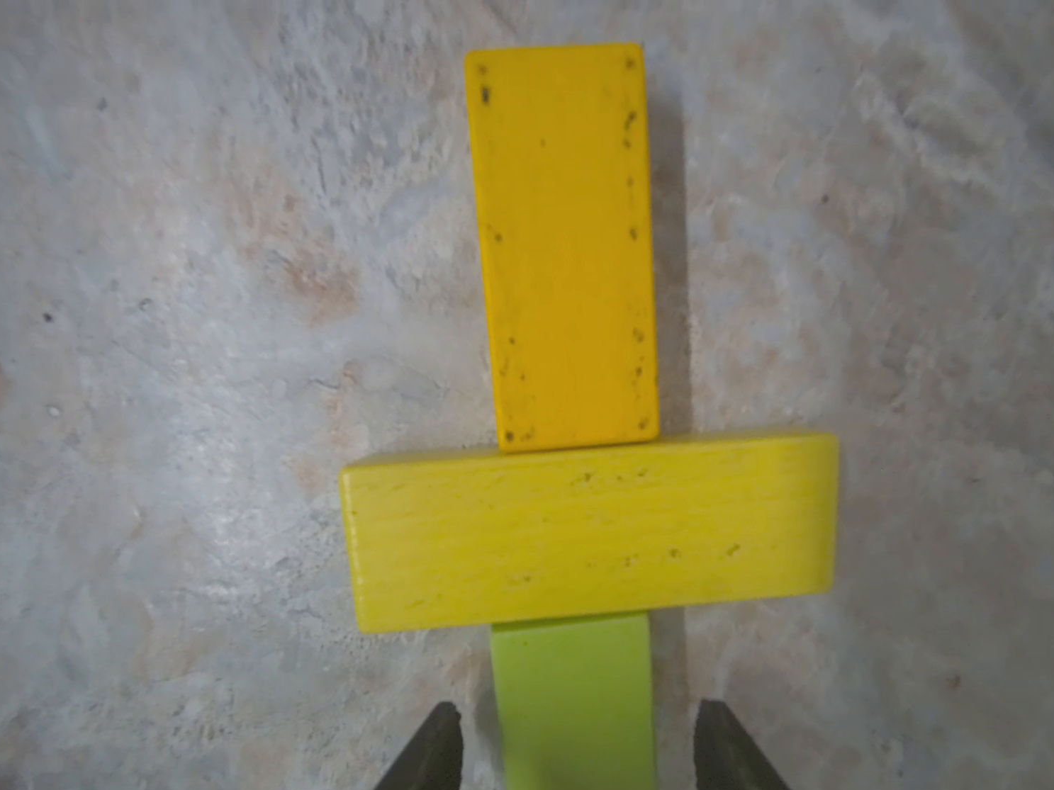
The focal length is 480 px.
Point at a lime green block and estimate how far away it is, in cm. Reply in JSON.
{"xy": [577, 735], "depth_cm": 9.5}
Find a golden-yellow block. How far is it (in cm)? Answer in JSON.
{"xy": [564, 243], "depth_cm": 8.4}
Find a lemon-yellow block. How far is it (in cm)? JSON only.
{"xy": [591, 530], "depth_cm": 9.1}
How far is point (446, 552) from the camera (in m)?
0.088
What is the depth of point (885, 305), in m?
0.105
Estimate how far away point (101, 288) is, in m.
0.091
